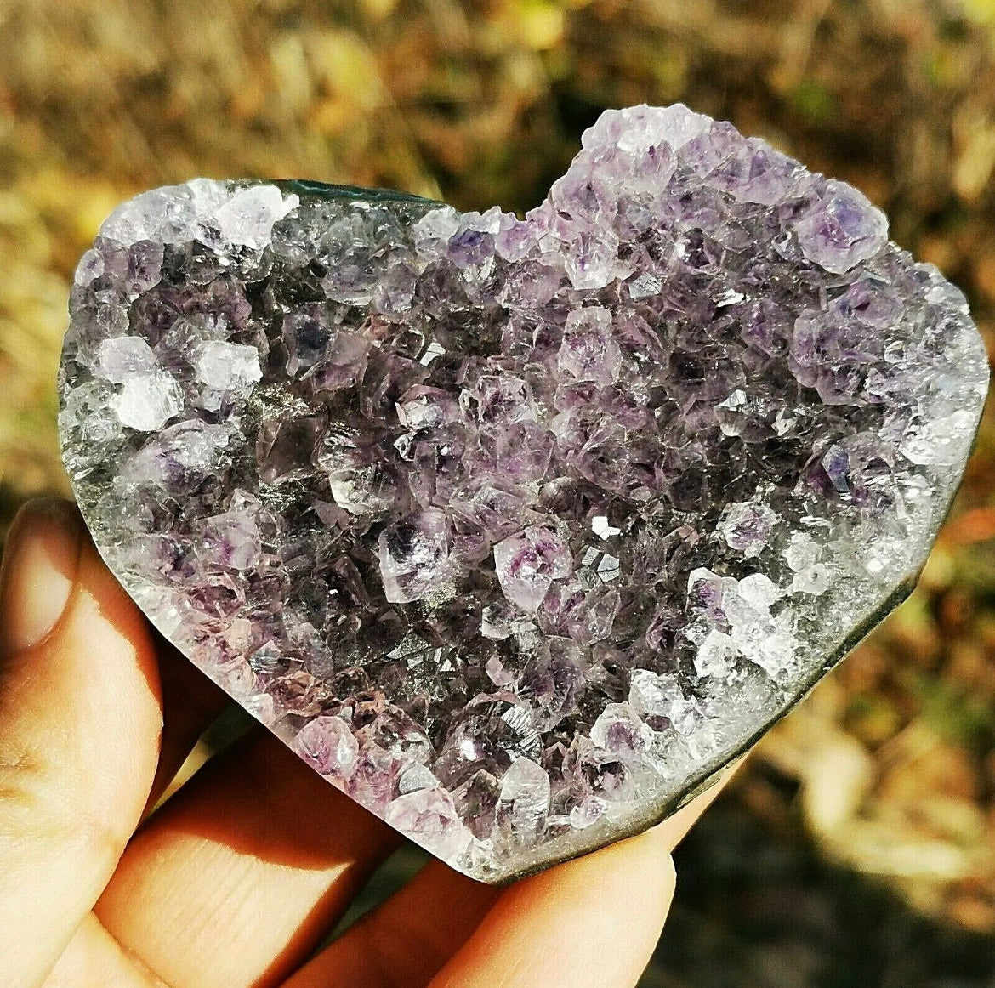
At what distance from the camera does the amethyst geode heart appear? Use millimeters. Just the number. 146
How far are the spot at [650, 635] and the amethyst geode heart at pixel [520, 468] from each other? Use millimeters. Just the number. 19
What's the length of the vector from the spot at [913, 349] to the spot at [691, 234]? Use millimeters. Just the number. 22
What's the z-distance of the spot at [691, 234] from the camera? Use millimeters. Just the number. 146
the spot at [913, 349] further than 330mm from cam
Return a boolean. false
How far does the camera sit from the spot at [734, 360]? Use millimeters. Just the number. 146
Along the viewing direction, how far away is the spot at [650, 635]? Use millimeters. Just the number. 147
